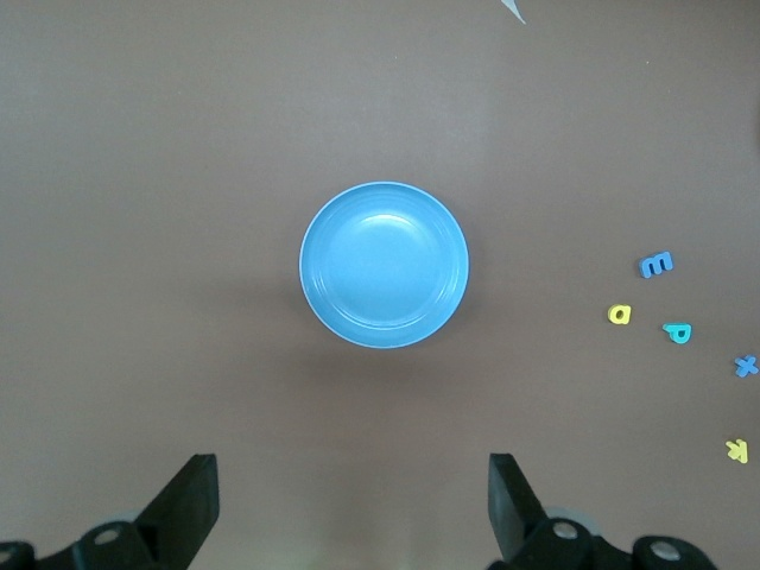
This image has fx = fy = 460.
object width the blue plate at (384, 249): 8 inches
